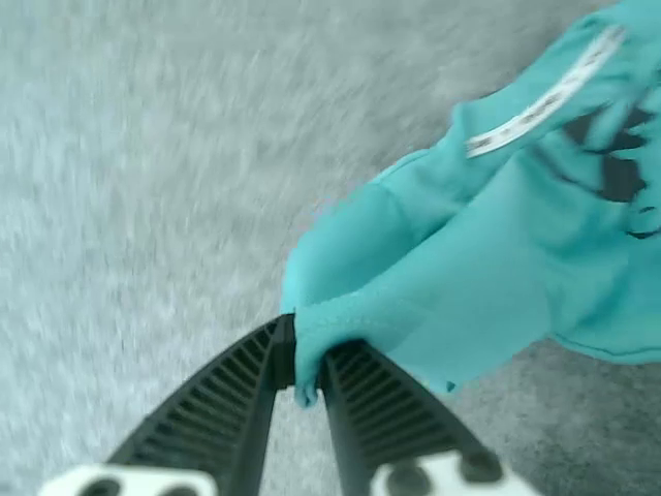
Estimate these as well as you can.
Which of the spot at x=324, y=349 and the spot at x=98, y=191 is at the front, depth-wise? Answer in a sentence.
In the depth comparison of the spot at x=324, y=349 and the spot at x=98, y=191, the closer one is the spot at x=324, y=349.
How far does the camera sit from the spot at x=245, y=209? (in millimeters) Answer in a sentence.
Looking through the camera, the spot at x=245, y=209 is about 285 mm away.
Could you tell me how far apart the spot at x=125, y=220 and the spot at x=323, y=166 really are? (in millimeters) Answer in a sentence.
The Euclidean distance from the spot at x=125, y=220 to the spot at x=323, y=166 measures 134 mm.
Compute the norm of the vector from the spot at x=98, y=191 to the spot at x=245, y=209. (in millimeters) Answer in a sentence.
Going straight from the spot at x=98, y=191 to the spot at x=245, y=209 covers 102 mm.
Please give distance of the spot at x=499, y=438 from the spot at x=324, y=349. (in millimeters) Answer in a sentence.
The distance of the spot at x=499, y=438 from the spot at x=324, y=349 is about 178 mm.
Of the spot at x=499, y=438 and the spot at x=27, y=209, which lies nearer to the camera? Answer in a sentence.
Between the spot at x=499, y=438 and the spot at x=27, y=209, the one closer to the camera is the spot at x=499, y=438.
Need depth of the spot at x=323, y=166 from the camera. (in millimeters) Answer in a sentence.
From the viewpoint of this photo, the spot at x=323, y=166 is 276 mm away.
